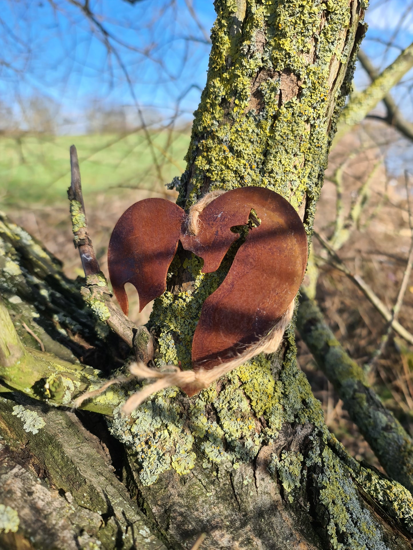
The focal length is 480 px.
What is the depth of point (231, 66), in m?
0.244
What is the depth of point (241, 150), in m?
0.243
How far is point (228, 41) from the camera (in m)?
0.244
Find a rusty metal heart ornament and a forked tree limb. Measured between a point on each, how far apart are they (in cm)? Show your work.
Rusty metal heart ornament: pixel (247, 273), depth ≈ 22.5 cm
Forked tree limb: pixel (97, 277), depth ≈ 25.7 cm
Offset in the image plane ≈ 7.7 cm
Depth offset = 25.7 − 22.5 = 3.2 cm
Distance = √(offset in the image plane² + depth offset²) = √(7.7² + 3.2²) = 8.3 cm
